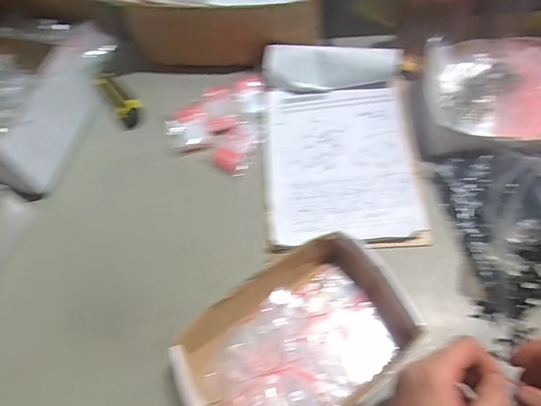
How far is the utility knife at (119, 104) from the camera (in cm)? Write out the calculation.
Edges: (95, 77), (139, 122)
Physical size parallel to the image plane ≈ 10.7 cm
Size in pixels = √((139 - 95)² + (122 - 77)²) = 63 px
Focal length ≈ 390 px
Depth = focal length · physical size / size in pixels = 390 · 10.7 / 63 = 66.2 cm
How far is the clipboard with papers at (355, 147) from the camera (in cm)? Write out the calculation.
Edges: (363, 48), (364, 241)
Physical size parallel to the image plane ≈ 28.7 cm
Size in pixels = √((364 - 363)² + (241 - 48)²) = 193 px
Depth = focal length · physical size / size in pixels = 390 · 28.7 / 193 = 58.0 cm
